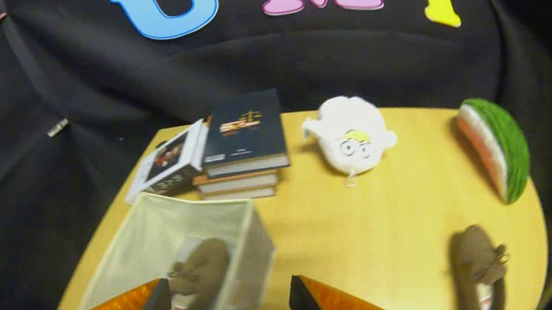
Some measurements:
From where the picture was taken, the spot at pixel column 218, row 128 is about 53.0 cm away.
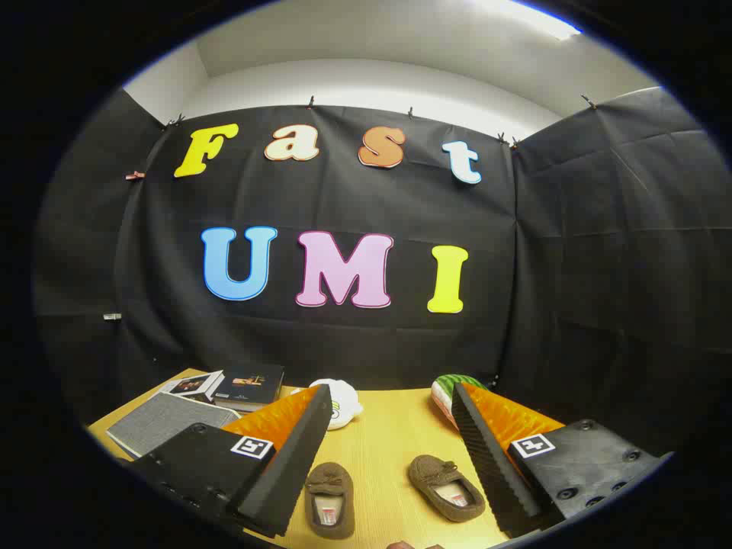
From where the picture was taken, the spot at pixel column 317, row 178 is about 94.7 cm away.
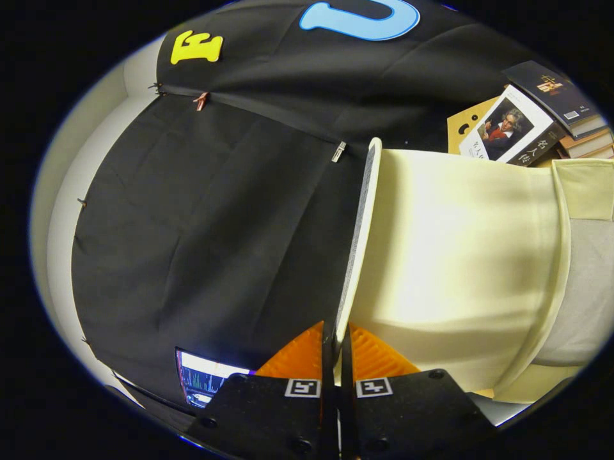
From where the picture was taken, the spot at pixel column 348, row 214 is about 82.1 cm away.
